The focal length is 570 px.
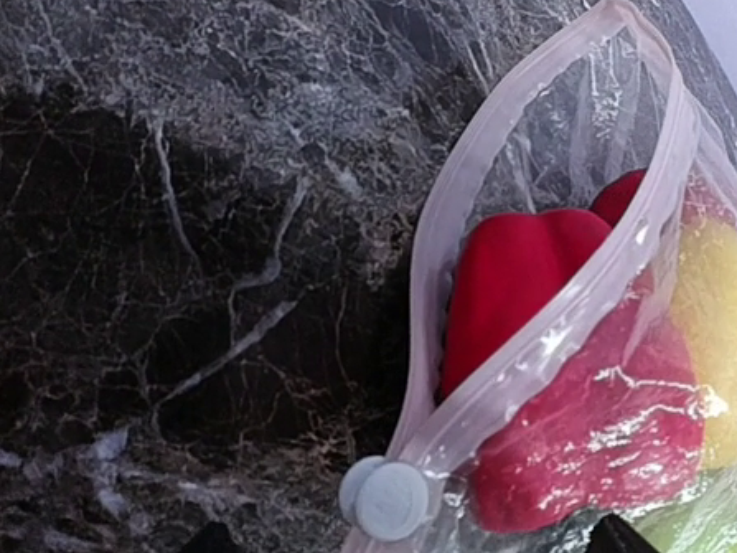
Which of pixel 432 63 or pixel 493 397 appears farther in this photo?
pixel 432 63

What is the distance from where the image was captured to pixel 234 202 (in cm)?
14.0

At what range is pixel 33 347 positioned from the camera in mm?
104

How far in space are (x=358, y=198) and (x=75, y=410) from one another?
0.098 meters

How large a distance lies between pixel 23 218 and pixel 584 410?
13.0 centimetres

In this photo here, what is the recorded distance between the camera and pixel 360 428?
155mm

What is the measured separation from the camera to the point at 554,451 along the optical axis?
0.383 ft

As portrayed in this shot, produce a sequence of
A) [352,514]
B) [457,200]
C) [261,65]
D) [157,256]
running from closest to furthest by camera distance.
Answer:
[352,514], [157,256], [261,65], [457,200]

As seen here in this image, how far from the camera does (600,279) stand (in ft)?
0.354

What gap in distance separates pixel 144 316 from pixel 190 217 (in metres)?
0.027

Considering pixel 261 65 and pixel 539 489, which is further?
pixel 261 65

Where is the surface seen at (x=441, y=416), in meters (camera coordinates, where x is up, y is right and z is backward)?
(-0.028, 0.014, -0.110)

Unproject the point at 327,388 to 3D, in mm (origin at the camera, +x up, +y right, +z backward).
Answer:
(-30, -11, -150)

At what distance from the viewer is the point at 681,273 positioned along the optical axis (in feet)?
0.458

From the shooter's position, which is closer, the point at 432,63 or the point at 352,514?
the point at 352,514

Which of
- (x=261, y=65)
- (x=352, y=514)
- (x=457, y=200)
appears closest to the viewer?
(x=352, y=514)

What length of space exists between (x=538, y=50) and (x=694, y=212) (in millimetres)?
123

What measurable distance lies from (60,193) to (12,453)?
0.185ft

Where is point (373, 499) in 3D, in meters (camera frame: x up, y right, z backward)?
(-0.042, 0.001, -0.101)

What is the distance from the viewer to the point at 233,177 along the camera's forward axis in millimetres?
140

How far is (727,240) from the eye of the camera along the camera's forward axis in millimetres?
144

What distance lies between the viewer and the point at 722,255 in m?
0.142
